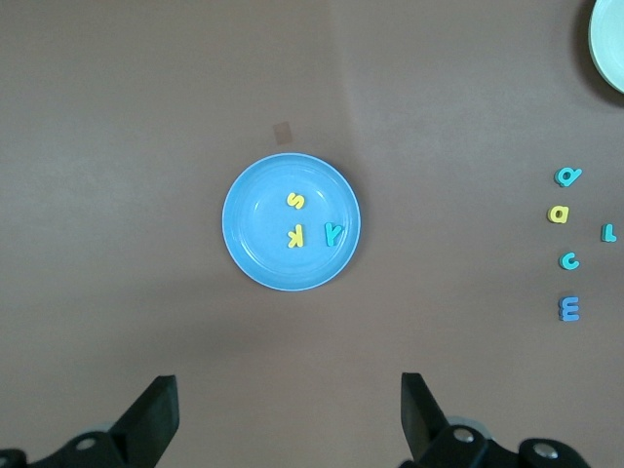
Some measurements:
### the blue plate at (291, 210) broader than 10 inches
no

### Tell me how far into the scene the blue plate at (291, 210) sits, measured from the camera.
About 55.7 centimeters.

